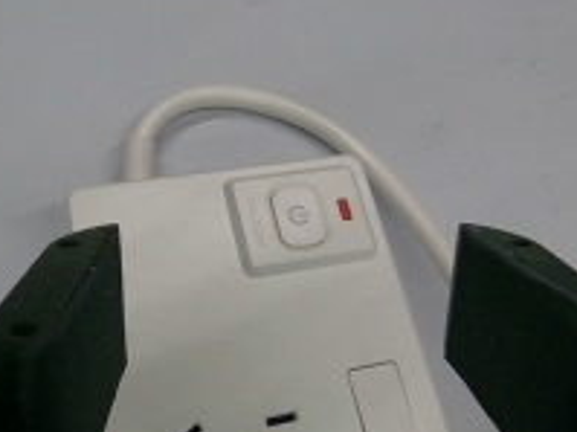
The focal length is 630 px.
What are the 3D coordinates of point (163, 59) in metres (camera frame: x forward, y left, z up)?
(0.217, 0.043, 0.053)

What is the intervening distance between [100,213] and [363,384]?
81 mm

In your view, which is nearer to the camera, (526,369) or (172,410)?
(526,369)

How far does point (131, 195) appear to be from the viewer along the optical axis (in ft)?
0.550

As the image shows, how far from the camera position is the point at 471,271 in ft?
0.336

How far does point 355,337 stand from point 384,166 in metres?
0.068

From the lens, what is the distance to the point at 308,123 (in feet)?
0.696

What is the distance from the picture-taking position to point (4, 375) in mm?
69

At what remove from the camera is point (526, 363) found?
8.9 cm

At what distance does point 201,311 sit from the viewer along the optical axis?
0.158 m

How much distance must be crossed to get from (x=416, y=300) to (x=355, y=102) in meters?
0.073

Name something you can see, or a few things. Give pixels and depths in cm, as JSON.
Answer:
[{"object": "power strip", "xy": [285, 410], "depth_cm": 15.1}, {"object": "switch", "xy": [297, 216], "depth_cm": 17.1}]

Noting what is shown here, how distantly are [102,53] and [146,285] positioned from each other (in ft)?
0.312

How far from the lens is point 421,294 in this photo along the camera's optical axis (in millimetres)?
197

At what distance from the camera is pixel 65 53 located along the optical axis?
0.210 m

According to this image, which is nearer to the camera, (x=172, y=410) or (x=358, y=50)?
(x=172, y=410)

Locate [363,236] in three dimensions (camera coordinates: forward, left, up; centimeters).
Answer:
(17.4, -2.0, -0.6)

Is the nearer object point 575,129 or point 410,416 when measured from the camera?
point 410,416
